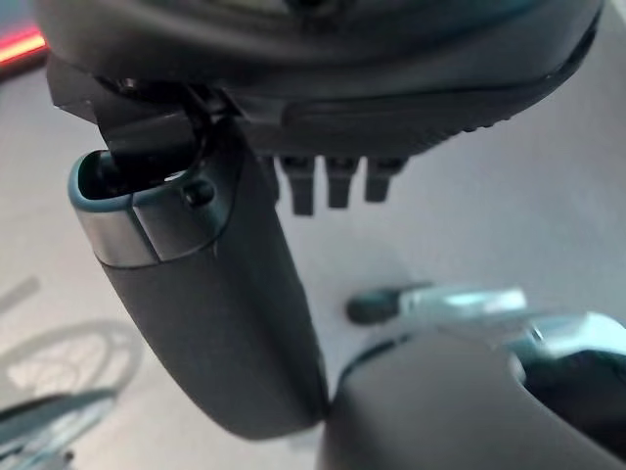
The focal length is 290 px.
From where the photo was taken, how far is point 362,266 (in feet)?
1.789

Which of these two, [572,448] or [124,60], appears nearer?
[124,60]

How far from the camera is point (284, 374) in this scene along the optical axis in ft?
0.258

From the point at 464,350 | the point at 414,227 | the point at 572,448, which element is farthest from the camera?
the point at 414,227

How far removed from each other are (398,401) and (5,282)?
30.64 inches

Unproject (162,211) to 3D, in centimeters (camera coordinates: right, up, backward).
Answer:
(-2.8, 0.6, -5.6)

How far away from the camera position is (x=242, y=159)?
6.3 cm

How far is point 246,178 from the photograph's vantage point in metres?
0.064

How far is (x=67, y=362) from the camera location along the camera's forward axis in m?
0.531

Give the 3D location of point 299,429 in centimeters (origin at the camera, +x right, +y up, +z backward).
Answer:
(-0.4, -5.5, -8.8)

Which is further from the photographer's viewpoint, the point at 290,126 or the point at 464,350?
the point at 464,350

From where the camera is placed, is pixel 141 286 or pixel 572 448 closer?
pixel 141 286

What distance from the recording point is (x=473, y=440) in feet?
0.394

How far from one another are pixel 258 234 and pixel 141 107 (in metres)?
0.033

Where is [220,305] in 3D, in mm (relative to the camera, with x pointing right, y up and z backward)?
(-20, -13, -65)

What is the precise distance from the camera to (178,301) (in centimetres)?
6.4

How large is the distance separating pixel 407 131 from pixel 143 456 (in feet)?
2.117

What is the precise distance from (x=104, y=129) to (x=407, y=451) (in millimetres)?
145

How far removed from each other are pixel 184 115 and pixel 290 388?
7.1 centimetres

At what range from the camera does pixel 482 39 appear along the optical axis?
0.152ft

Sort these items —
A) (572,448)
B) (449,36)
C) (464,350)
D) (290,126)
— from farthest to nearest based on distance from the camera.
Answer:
(464,350) → (572,448) → (290,126) → (449,36)

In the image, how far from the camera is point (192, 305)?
6.5 cm

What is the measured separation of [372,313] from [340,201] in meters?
0.406
